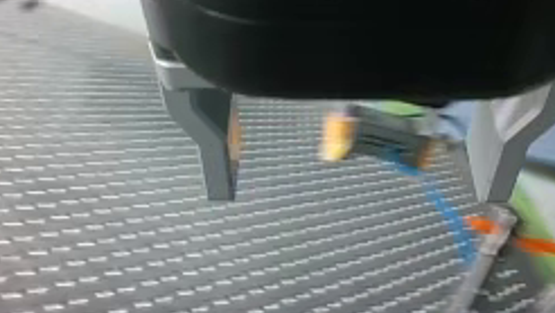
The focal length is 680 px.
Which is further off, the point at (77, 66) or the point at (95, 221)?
the point at (77, 66)
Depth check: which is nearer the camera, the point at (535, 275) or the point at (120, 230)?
the point at (120, 230)
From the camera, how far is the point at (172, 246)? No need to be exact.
42 centimeters
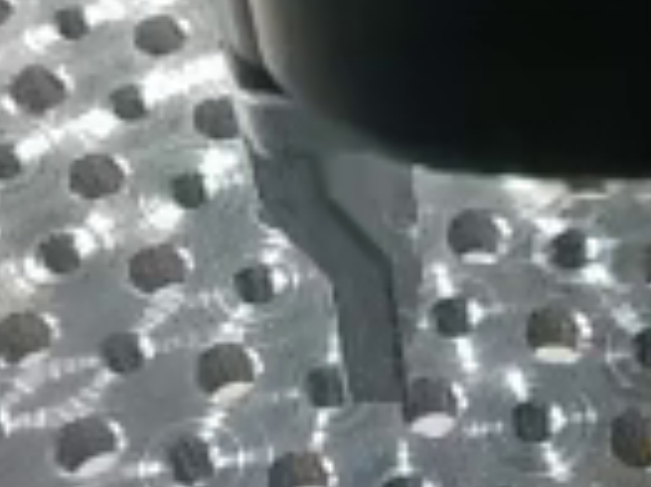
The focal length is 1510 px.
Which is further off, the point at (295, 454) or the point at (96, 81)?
the point at (96, 81)
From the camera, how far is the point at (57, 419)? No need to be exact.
21 centimeters
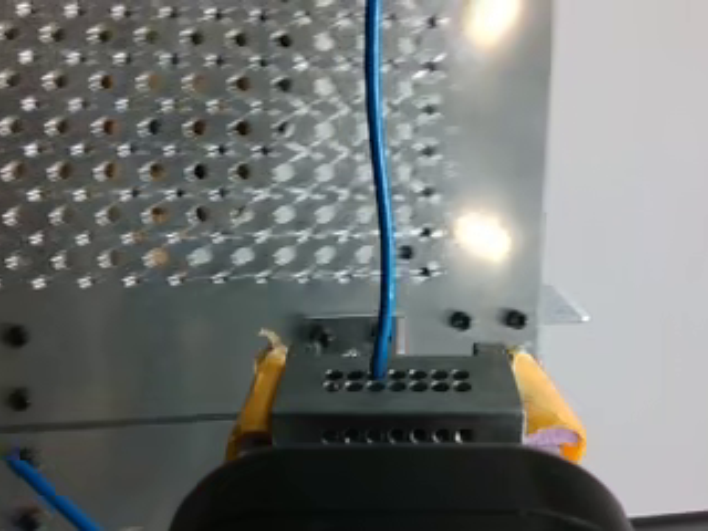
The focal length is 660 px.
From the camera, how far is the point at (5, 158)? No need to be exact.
31 centimeters
